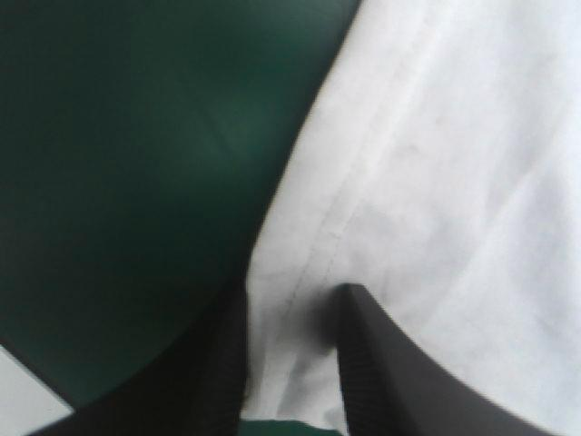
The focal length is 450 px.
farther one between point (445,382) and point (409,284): point (409,284)
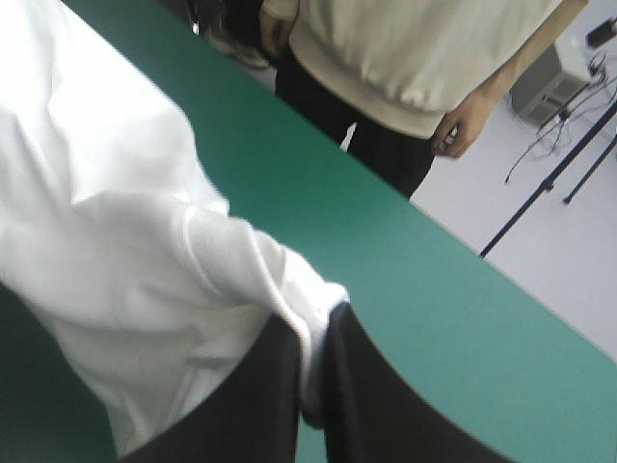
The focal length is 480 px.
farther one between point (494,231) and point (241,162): point (494,231)
